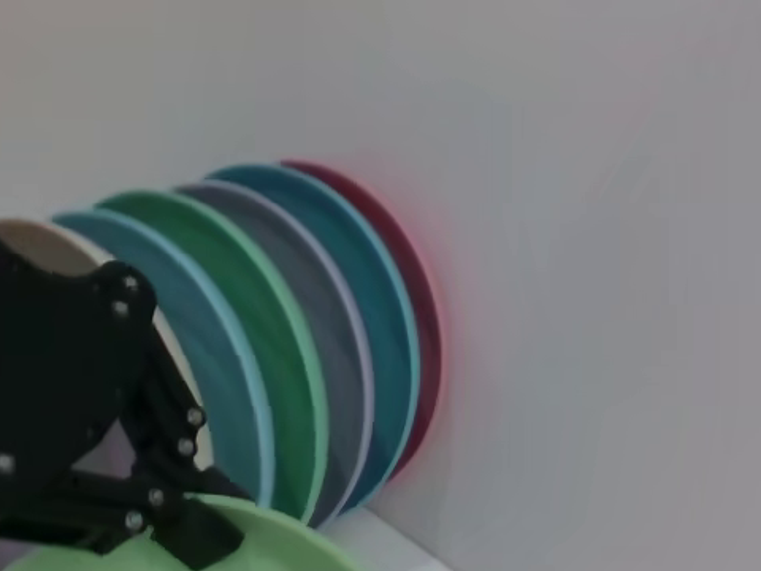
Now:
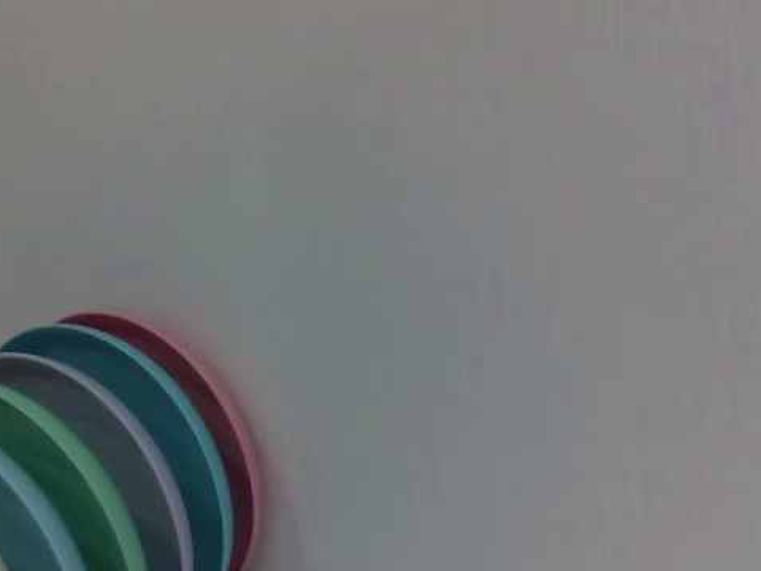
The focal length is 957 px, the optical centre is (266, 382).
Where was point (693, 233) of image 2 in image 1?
out of view
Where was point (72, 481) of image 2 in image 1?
[291, 370]
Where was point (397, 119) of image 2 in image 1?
out of view
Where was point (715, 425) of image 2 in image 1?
out of view
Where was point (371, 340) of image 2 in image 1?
[649, 334]
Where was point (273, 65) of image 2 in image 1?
out of view
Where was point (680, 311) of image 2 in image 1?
out of view
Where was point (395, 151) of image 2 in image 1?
out of view
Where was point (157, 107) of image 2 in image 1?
out of view
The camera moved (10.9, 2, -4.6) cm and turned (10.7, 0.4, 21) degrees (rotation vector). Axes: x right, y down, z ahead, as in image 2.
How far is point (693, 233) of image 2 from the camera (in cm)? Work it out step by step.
Same point in image 1: out of view, so can't triangulate
Depth ≈ 37.4 cm
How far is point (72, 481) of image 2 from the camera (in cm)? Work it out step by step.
Same point in image 1: (291, 370)
Lens distortion: small
Without the rotation = (291, 370) rotated by (-10.7, -0.4, -21) degrees = (311, 539)
Disparity in x = 311 − 72 = 239 px
Pixels from centre = 311 − 266 = 45 px
Depth = (focal length × move right − pixels from centre × move ahead) ÷ disparity = (957 × 10.9 − 45 × (-4.6)) ÷ 239 = (10431.3 − (-207)) ÷ 239 = 10638.3 ÷ 239 = 44.5 cm
